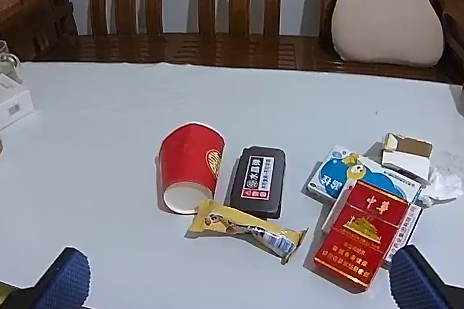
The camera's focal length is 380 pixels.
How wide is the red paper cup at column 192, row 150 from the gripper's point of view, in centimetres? 6.5 centimetres
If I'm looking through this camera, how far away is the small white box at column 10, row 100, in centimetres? 52.0 centimetres
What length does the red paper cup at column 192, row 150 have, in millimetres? 98 millimetres
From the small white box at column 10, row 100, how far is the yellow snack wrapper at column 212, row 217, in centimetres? 40.3 centimetres
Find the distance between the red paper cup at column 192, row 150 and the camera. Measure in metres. 0.391 metres
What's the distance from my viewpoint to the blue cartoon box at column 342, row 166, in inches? 15.6 inches
